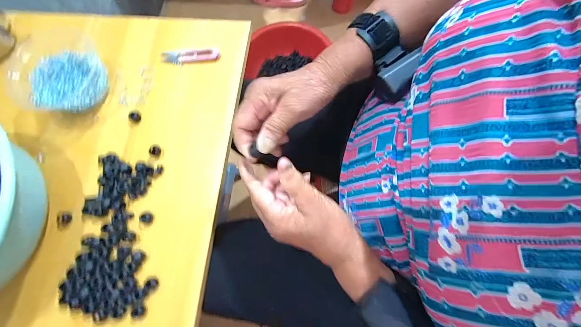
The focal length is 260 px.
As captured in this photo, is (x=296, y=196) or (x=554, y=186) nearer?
(x=554, y=186)

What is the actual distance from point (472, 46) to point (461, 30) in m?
0.02

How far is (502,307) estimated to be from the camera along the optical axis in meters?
0.14

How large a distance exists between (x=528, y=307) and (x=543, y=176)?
0.230 ft

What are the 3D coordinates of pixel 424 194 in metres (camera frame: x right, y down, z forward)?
(0.109, 0.025, 0.208)

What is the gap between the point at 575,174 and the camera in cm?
13.1

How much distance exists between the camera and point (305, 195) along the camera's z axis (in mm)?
262

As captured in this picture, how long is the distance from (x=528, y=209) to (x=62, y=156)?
55.3 centimetres

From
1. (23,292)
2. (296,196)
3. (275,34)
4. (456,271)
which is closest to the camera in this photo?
(456,271)

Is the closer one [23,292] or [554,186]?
[554,186]

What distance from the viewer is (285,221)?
0.26 metres

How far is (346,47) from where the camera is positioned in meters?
0.28

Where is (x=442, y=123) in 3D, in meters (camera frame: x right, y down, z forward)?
(0.112, -0.029, 0.189)

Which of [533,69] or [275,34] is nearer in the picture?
[533,69]

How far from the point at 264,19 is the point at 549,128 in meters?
1.15

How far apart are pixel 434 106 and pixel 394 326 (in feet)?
0.55

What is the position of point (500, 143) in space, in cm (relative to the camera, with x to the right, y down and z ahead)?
(12.7, -1.2, 15.5)

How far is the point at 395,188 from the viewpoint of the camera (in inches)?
9.68

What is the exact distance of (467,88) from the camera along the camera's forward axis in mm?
176

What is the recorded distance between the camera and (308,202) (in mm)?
259

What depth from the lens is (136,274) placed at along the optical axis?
1.144 ft

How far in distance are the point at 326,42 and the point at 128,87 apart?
71.8 centimetres

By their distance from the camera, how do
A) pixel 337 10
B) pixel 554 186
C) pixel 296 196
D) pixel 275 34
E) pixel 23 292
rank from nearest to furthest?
pixel 554 186, pixel 296 196, pixel 23 292, pixel 275 34, pixel 337 10
